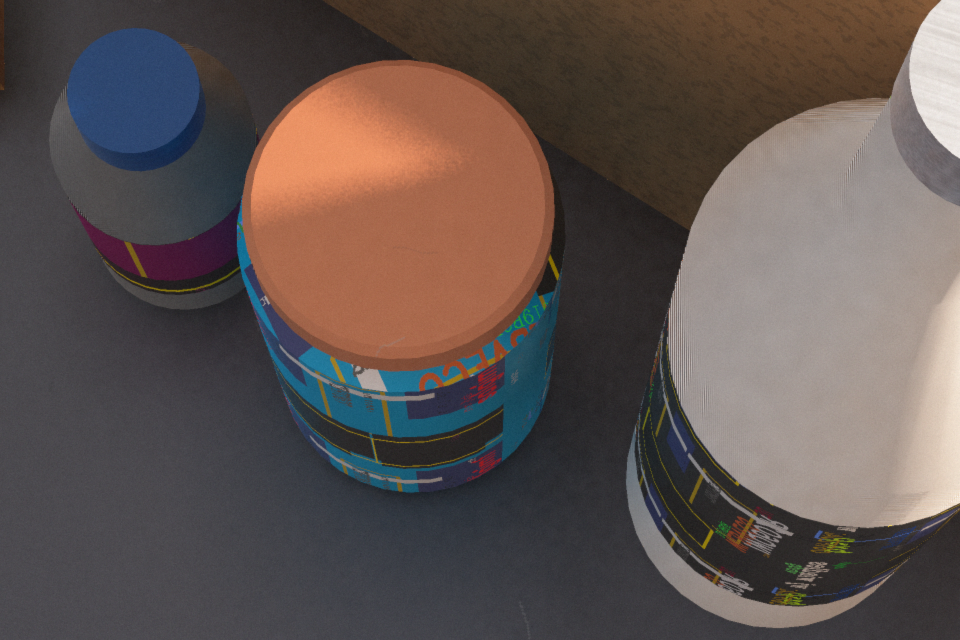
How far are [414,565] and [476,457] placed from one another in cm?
4.2

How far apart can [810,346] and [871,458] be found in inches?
1.10

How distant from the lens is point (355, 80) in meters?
0.513

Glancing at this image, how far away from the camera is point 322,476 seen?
634mm

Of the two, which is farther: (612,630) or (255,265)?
(612,630)

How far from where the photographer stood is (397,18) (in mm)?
642

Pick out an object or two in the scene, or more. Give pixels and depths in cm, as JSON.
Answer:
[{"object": "jar", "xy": [405, 271], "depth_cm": 50.2}]

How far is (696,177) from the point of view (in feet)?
2.003

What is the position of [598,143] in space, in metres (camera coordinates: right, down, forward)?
(0.031, -0.046, 0.633)

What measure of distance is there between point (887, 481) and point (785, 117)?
12.3 centimetres

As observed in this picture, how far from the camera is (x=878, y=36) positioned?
47.4cm

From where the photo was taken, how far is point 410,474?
1.982ft

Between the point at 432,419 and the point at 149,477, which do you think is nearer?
the point at 432,419

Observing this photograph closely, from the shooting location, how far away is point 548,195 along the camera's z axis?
50.7 centimetres

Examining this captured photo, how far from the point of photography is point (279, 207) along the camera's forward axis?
506 mm

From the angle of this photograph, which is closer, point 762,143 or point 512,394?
point 762,143

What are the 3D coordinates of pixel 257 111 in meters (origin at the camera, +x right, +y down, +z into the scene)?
(-0.060, -0.056, 0.660)

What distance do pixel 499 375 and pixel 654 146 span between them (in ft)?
0.337
